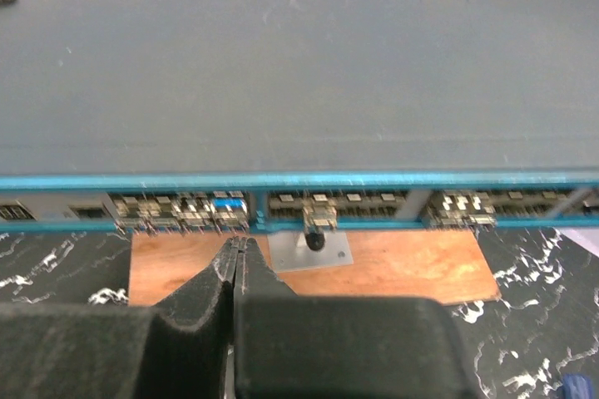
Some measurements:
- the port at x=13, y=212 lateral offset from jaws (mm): left 101
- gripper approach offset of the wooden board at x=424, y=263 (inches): 5.6
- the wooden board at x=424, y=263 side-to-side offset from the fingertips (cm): right 21.6
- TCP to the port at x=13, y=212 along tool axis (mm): 19
